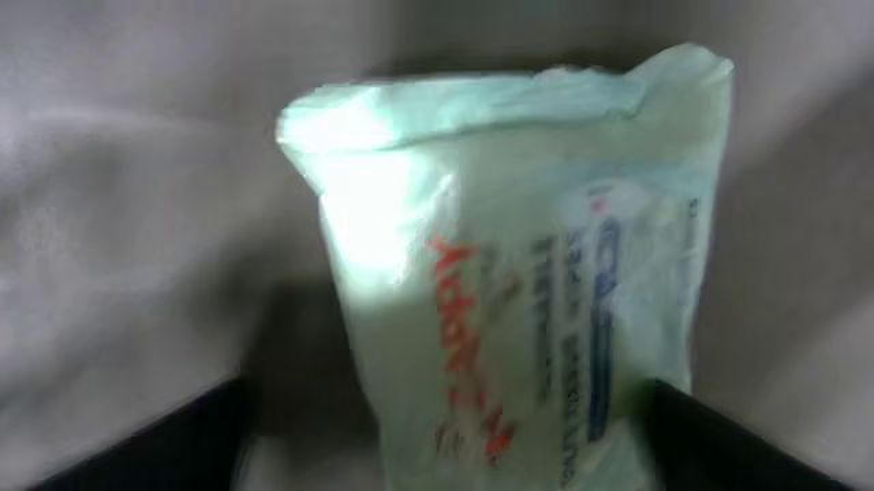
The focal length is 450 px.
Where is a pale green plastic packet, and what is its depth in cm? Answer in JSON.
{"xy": [519, 273], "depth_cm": 7.2}
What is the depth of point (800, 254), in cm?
11.6
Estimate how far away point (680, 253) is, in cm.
8.4
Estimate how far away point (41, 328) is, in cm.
8.0
